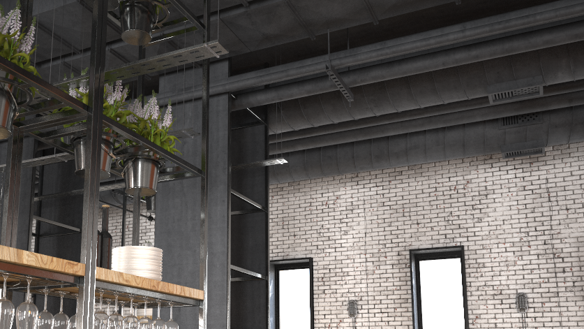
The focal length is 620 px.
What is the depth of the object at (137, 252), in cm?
409.1
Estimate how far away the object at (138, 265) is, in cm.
407.8
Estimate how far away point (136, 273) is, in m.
4.048
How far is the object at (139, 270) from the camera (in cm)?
407.2
